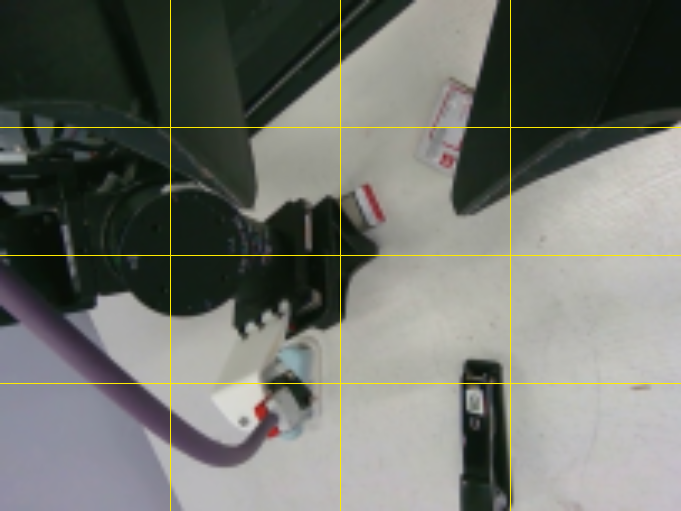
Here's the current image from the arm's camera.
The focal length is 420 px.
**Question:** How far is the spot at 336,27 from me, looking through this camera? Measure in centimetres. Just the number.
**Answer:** 37.1

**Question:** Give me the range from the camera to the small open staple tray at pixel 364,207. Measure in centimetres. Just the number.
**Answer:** 38.1

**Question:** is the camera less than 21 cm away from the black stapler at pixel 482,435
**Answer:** nope

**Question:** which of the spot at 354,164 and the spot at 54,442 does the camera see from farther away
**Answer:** spot at 54,442

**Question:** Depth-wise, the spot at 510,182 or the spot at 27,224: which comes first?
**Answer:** spot at 510,182

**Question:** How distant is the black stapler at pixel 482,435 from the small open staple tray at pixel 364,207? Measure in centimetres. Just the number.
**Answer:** 21.7

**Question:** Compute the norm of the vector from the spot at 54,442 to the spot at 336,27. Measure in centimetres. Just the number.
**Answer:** 71.4

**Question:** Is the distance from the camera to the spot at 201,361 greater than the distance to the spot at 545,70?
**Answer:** yep

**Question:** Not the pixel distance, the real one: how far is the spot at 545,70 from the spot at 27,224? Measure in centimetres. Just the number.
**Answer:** 22.2

